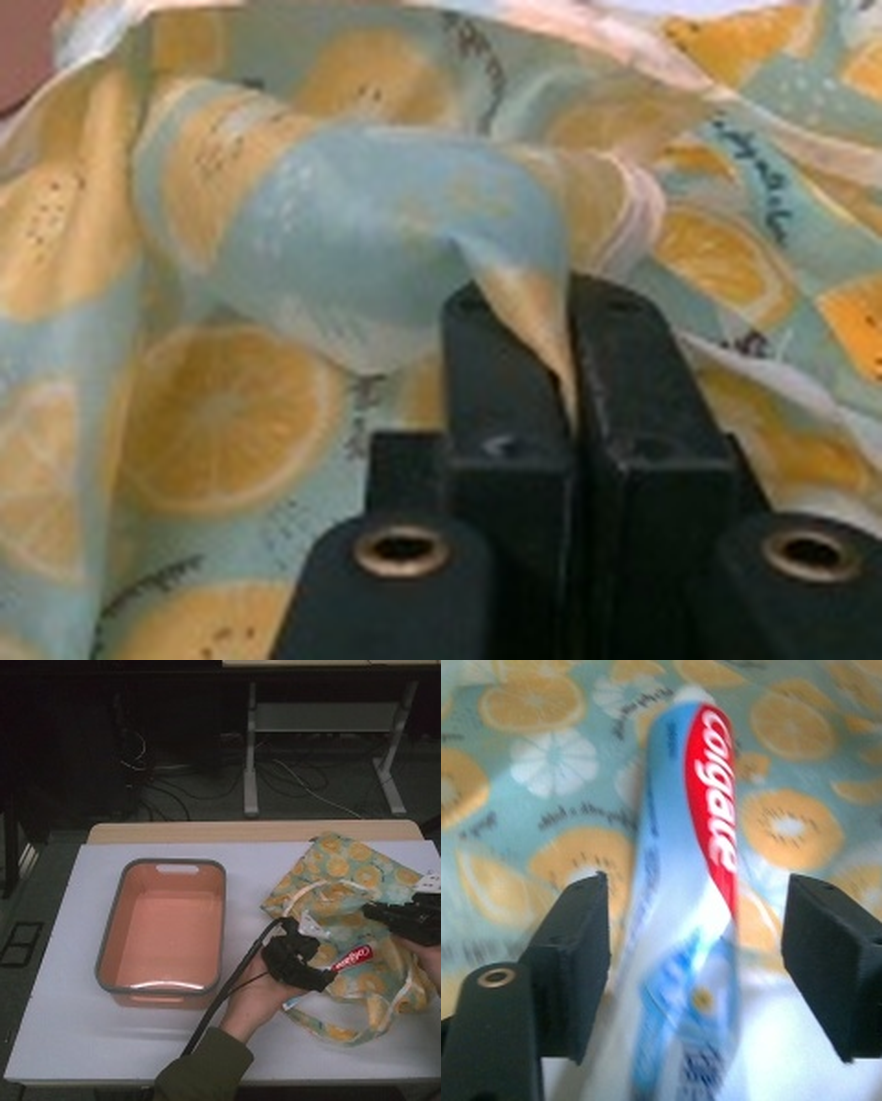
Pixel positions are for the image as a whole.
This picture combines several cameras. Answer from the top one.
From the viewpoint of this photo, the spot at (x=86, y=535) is 18cm away.
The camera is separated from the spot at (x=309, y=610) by 6cm.
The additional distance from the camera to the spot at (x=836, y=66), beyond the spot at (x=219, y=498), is 10cm.
